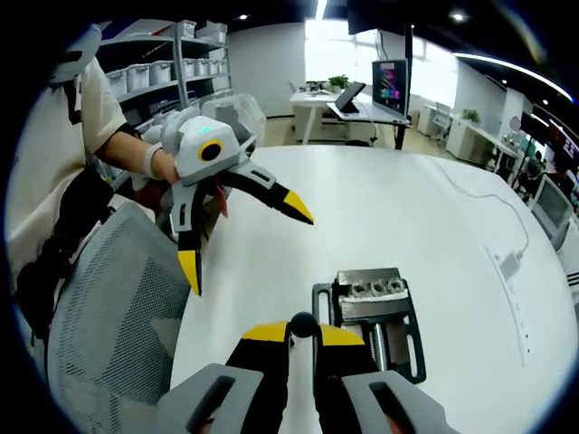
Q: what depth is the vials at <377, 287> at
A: Around 19.5 centimeters
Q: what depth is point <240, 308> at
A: Around 23.0 centimeters
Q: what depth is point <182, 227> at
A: Around 18.0 centimeters
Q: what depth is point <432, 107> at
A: Around 275.3 centimeters
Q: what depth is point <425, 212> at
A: Around 35.5 centimeters
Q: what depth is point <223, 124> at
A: Around 16.5 centimeters
